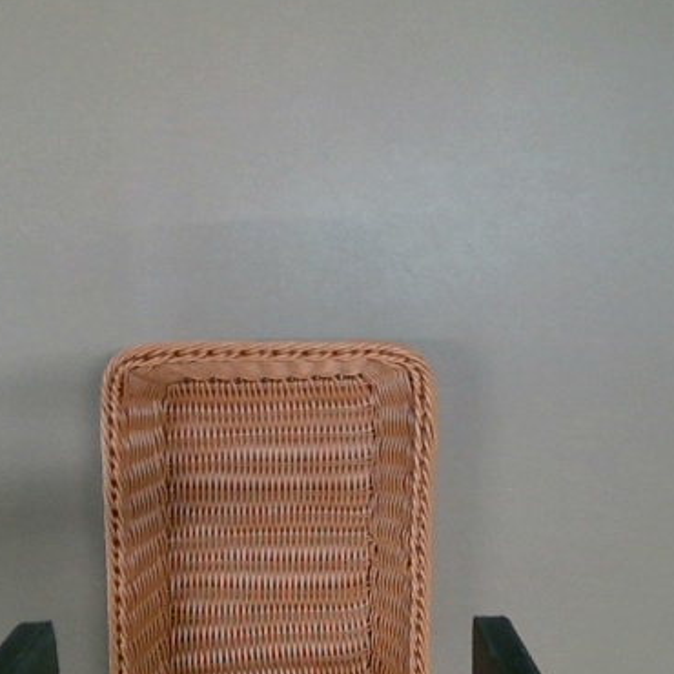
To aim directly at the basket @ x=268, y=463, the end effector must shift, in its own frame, down.
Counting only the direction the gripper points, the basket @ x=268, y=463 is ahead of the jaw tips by 15.8 in.
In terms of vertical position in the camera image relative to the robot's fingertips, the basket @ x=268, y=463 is further up.
